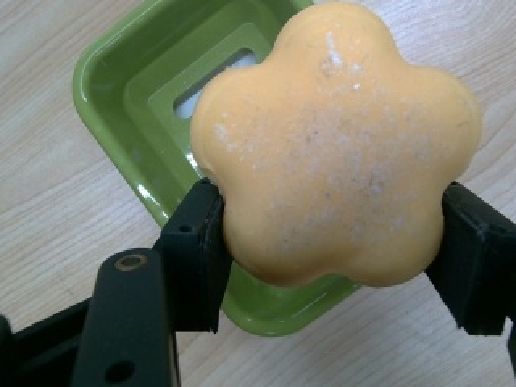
Q: Which way along the image's horizontal axis does the green soap dish at (144, 68) need to go to meet the flower-shaped orange soap bar? Reply with left or right.
A: right
Q: Is the flower-shaped orange soap bar too wide for the robot's fingers, which open to 4.2 inches? Yes or no?
A: no
Q: To bring the flower-shaped orange soap bar over to the green soap dish at (144, 68), does the robot need to move it down or up in the image?
A: up
Q: hey, quick one: if someone slid the flower-shaped orange soap bar over to the green soap dish at (144, 68), would it be getting closer to the camera or farther from it?
A: farther
